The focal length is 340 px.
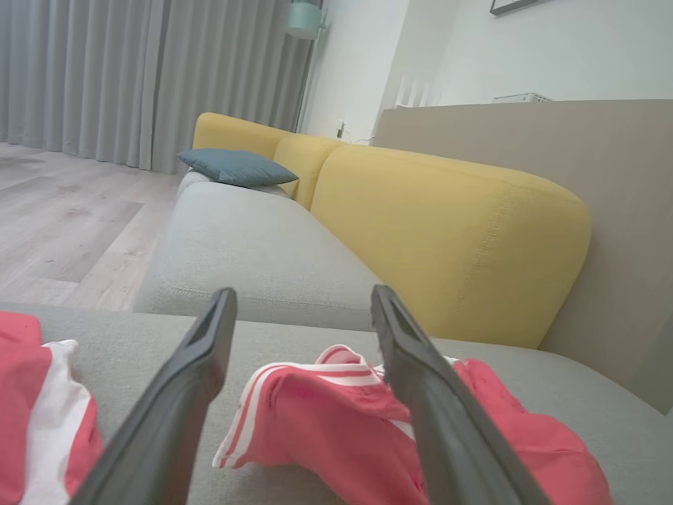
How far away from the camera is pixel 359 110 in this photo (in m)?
2.143

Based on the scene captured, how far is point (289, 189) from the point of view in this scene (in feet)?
6.595

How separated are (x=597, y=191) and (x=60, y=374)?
3.371 feet

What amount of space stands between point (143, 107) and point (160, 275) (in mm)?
3229

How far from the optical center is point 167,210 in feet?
7.112

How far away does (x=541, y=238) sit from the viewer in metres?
0.718

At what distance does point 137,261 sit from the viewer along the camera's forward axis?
4.434ft

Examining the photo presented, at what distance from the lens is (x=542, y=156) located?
0.980 metres

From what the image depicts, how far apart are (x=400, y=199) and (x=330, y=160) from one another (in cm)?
68.9

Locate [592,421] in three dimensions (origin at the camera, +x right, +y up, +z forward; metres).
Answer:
(0.337, -0.222, 0.462)

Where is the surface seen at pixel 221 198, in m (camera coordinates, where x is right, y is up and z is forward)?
(-0.416, 0.199, 1.218)

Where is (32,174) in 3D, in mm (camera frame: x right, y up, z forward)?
(-2045, 532, 2087)

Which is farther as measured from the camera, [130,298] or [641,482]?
[130,298]

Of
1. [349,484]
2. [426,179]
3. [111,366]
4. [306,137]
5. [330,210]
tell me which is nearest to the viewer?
[349,484]

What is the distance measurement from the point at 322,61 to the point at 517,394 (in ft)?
10.686

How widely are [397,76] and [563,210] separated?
56.12 inches

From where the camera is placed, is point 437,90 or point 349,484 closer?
point 349,484

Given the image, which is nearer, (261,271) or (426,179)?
(261,271)

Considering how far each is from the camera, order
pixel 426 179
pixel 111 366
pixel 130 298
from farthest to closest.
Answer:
pixel 130 298 > pixel 426 179 > pixel 111 366

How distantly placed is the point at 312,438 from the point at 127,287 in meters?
1.195

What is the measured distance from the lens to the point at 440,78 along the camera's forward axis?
1.922 meters

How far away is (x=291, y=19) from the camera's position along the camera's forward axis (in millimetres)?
2875

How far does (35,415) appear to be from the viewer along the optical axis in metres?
0.207
